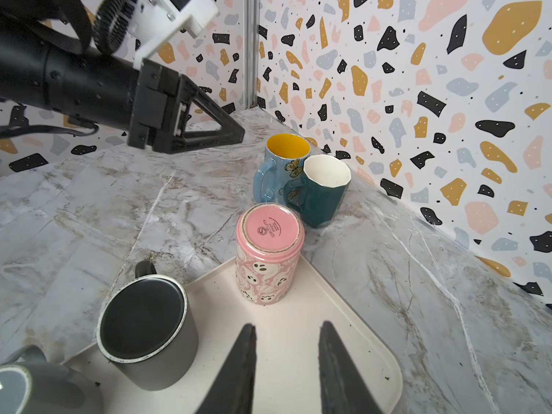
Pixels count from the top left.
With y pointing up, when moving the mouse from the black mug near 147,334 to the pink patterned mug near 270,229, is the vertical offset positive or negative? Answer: positive
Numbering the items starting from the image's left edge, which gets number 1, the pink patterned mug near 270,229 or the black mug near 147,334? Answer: the black mug
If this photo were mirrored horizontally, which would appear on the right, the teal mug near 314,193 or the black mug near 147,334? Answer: the black mug
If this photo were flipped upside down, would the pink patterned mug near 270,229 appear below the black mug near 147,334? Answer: yes
